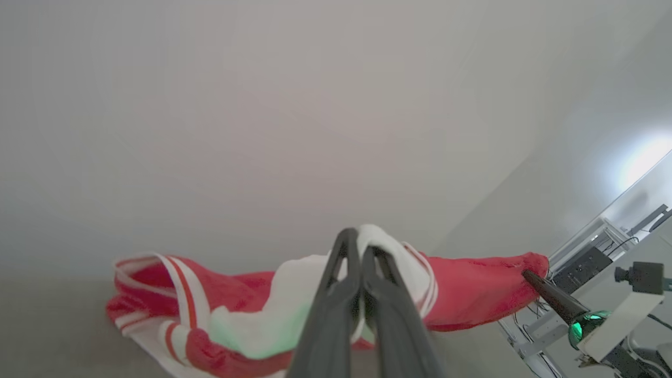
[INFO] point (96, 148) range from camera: 306 mm
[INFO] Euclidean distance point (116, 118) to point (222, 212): 143 mm
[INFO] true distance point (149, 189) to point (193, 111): 92 mm
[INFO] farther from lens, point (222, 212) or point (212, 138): Point (222, 212)
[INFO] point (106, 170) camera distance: 315 mm
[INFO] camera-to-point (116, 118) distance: 305 mm
